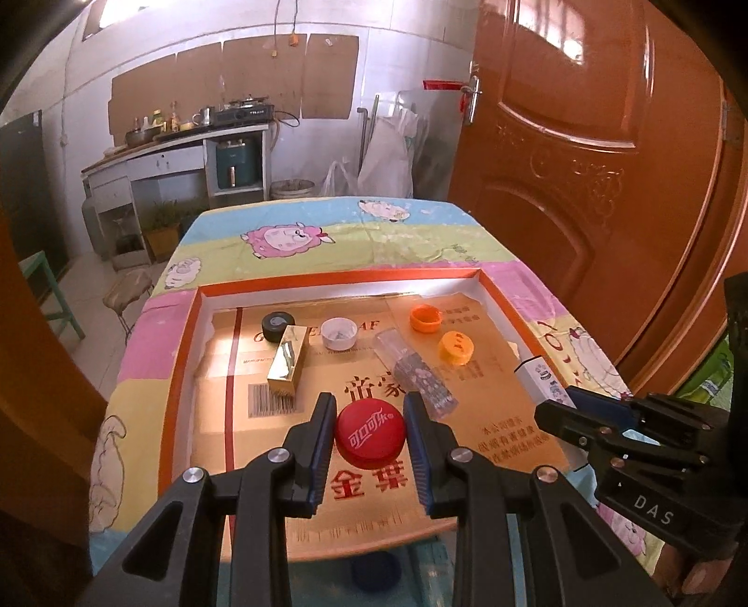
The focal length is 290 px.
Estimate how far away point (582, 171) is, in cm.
44.4
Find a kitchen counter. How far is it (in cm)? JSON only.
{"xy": [186, 144], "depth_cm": 103.7}
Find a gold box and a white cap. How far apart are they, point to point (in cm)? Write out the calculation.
Gold box: pixel (287, 359), depth ≈ 19.8 cm
White cap: pixel (339, 333), depth ≈ 23.7 cm
Gap in the image plane ≈ 3.8 cm
Depth gap = 23.7 - 19.8 = 3.9 cm
Straight-line distance = sqrt(gap in the image plane^2 + depth gap^2) = sqrt(3.8^2 + 3.9^2) = 5.4 cm
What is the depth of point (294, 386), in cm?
19.0
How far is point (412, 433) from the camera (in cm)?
9.8
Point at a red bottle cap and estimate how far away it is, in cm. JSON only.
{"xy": [369, 434], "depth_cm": 10.9}
